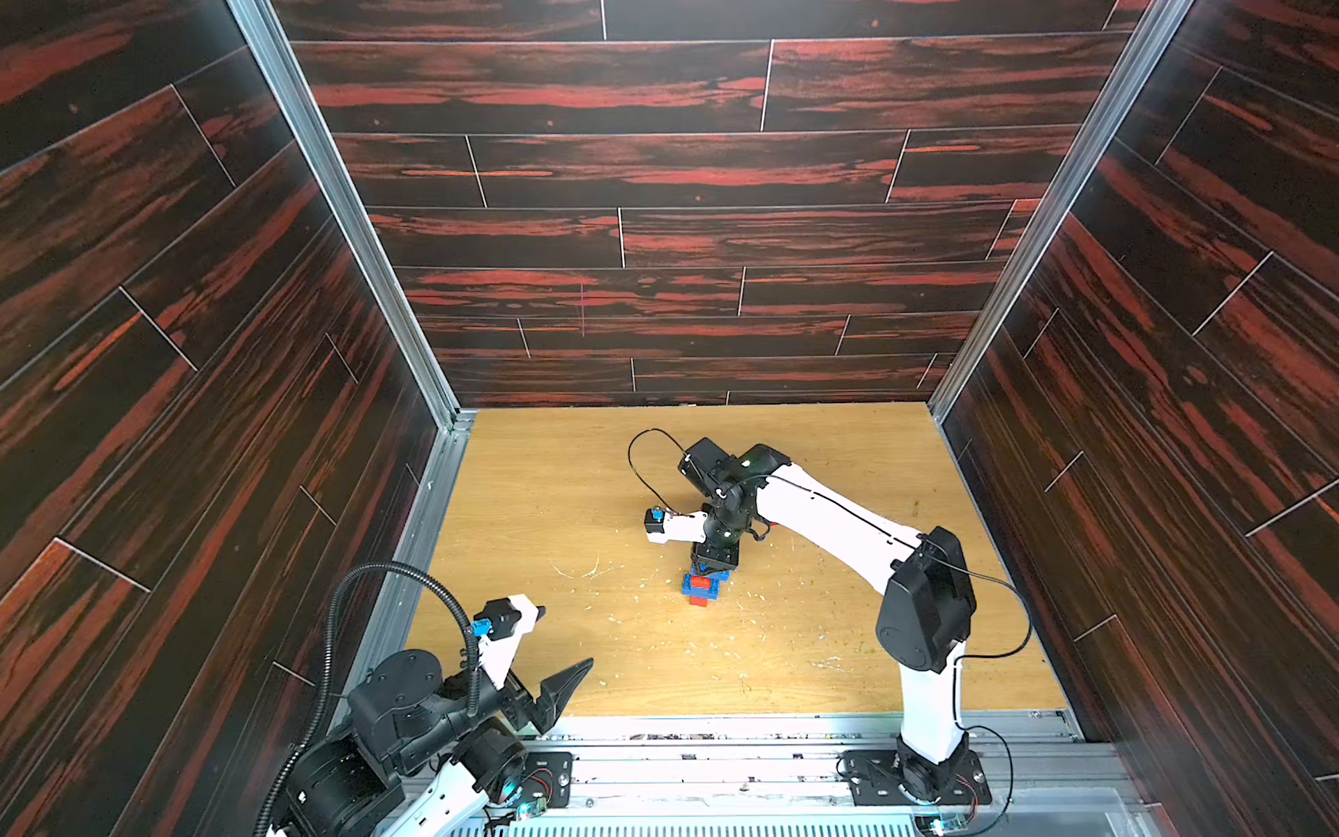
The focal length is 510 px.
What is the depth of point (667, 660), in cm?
87.4
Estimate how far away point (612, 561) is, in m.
0.985
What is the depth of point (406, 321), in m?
1.028
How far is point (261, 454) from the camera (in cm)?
70.1
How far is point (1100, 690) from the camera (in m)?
0.798
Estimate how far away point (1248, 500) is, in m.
0.585
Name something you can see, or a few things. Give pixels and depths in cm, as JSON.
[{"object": "aluminium front rail", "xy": [635, 775], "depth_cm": 76.6}]
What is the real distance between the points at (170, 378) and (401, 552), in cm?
55.0
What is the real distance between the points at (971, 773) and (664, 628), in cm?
50.5
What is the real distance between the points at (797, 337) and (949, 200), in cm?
34.5
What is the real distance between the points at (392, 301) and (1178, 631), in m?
1.349
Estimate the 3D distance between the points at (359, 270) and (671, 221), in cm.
57.5
